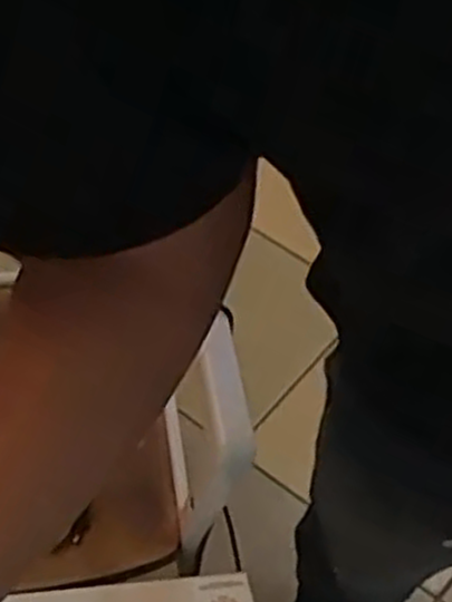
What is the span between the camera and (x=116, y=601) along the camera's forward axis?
912 millimetres

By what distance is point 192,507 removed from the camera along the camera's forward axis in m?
0.904

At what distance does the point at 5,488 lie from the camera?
0.430 metres

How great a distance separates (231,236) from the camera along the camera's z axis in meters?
0.478

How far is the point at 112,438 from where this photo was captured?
46.0 centimetres

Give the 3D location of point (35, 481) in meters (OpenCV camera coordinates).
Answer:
(-0.097, 0.091, 0.438)

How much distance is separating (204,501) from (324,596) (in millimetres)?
516

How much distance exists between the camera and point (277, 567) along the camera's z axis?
4.290 ft

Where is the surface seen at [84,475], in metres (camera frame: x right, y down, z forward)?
(-0.074, 0.091, 0.452)

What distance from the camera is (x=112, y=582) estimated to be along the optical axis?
0.923 metres

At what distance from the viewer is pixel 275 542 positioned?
4.296ft

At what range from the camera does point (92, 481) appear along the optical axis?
0.456 m

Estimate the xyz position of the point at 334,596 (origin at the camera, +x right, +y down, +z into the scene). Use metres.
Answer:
(0.167, 0.450, 1.323)
